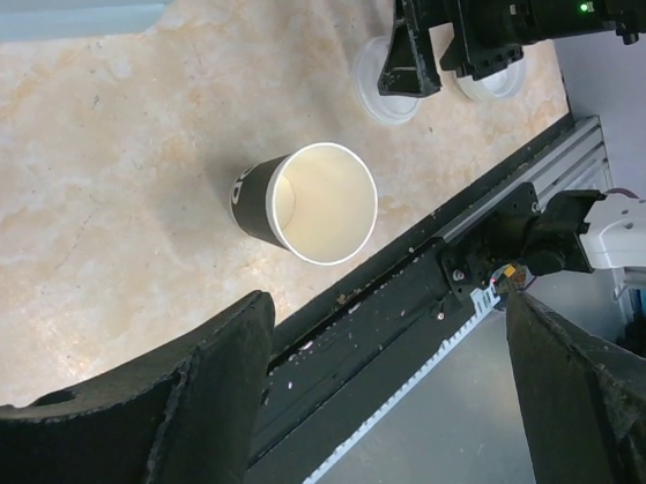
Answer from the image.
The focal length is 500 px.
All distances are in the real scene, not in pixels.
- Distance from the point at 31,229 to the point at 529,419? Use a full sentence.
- As the crow flies, the point at 529,419 to the point at 31,229 is 35.3 centimetres.
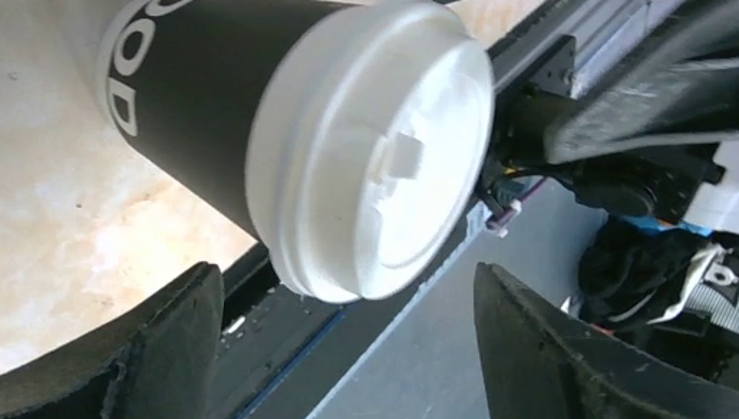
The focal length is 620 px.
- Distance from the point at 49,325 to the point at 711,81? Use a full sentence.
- As the crow flies, the point at 711,81 to the point at 49,325 is 23.9 centimetres.
